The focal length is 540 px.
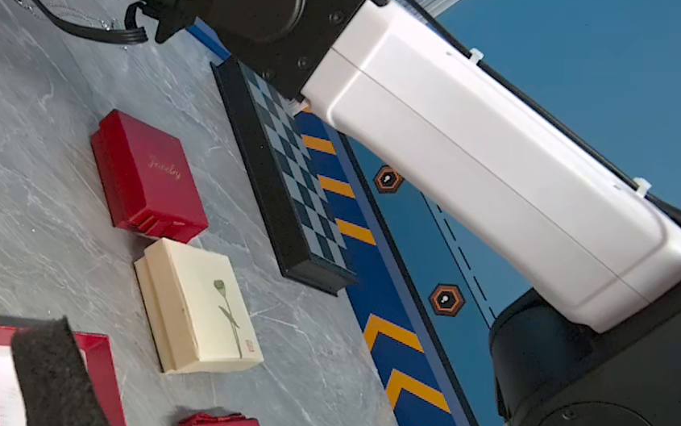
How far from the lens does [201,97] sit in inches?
25.69

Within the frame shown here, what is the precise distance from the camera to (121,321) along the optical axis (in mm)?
338

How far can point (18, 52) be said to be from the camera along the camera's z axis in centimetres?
36.3

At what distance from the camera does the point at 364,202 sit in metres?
0.938

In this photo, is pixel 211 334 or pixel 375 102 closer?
pixel 375 102

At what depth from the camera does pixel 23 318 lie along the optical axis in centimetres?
26.4

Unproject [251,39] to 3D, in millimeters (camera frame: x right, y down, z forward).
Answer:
(-42, -74, 254)

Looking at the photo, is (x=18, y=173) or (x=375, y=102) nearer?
(x=375, y=102)

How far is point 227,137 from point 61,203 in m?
0.354

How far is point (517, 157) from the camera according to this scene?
28.3 cm

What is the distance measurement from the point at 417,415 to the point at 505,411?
530mm

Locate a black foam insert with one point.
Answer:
[67, 413]

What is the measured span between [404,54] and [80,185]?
23.5cm

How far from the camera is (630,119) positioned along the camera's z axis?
830 millimetres

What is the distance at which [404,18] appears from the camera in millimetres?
265

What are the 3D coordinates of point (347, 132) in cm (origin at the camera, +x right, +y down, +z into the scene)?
(0.0, -3.6, 28.0)

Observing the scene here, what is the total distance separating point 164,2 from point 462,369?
680mm

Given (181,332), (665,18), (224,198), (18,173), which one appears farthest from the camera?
(665,18)
